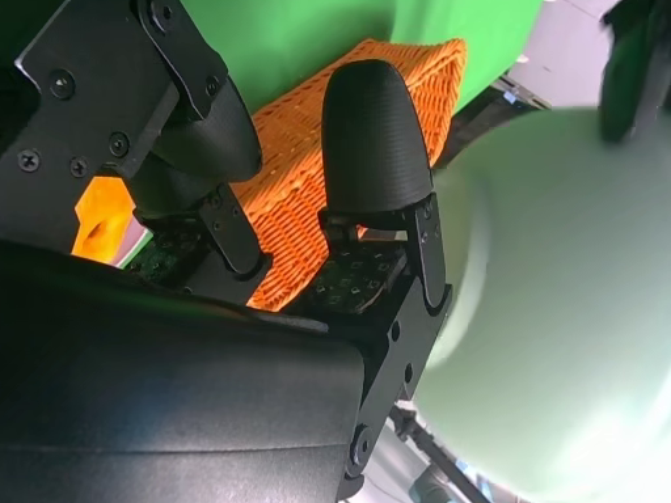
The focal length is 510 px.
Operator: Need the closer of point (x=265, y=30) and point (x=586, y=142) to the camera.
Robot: Point (x=586, y=142)
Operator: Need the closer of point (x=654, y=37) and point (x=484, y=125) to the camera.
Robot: Point (x=654, y=37)
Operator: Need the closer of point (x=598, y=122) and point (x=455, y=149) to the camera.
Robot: Point (x=598, y=122)
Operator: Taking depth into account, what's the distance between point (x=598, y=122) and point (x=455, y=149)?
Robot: 1011 mm
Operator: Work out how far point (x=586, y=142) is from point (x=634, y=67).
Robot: 36 mm
